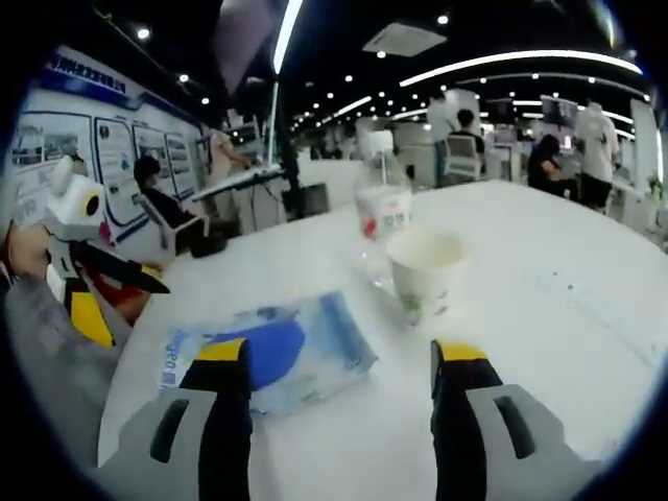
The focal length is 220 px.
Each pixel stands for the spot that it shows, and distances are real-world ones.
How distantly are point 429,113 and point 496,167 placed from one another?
1.29 metres

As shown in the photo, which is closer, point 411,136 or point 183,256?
point 183,256

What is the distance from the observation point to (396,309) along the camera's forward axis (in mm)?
218

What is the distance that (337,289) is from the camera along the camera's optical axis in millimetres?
266

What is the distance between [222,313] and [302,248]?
185mm

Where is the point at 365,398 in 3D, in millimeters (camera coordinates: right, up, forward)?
(20, -111, 134)

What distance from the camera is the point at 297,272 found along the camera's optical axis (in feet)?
1.04

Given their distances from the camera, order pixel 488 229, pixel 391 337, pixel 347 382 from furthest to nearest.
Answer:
pixel 488 229 > pixel 391 337 > pixel 347 382

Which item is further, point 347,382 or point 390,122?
point 390,122

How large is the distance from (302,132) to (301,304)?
4.81 meters

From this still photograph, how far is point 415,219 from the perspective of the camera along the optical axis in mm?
437

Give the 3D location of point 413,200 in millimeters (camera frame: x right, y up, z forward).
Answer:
(206, 124, 570)

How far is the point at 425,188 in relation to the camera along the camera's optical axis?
376.7 cm

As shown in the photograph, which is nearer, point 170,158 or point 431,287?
point 431,287

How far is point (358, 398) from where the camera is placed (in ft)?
0.44

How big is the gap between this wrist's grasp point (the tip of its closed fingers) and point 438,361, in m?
0.06

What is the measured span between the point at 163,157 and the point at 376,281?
3595 millimetres

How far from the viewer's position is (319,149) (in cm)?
443.5

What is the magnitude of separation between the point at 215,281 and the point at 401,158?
4.53 meters

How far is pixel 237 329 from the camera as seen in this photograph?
203mm

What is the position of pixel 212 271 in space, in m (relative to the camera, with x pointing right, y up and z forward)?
(-0.230, -0.047, 0.358)

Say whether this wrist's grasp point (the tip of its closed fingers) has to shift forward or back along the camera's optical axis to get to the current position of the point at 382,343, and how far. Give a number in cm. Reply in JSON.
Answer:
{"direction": "forward", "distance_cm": 5.3}

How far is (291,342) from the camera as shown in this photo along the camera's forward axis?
17.5cm

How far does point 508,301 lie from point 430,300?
122 millimetres

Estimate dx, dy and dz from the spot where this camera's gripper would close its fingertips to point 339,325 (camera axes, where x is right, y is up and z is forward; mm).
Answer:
(-10, -9, 46)

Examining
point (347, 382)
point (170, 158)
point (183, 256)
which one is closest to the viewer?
point (347, 382)

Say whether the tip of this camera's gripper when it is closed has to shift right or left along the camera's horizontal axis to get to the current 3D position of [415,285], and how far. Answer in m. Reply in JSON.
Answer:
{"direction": "right", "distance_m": 0.046}
